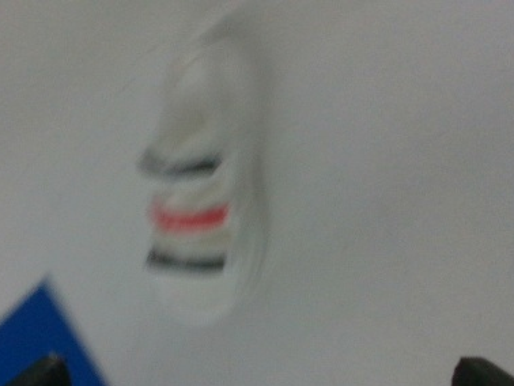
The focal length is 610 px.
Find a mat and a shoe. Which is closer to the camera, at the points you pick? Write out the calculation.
Mat: at (27, 335), depth ≈ 35.1 cm
Shoe: at (201, 197), depth ≈ 27.0 cm
Compare the depths: 27.0 < 35.1
Answer: shoe
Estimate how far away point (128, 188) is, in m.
0.33
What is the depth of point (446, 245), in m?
0.27
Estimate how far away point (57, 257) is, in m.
0.35
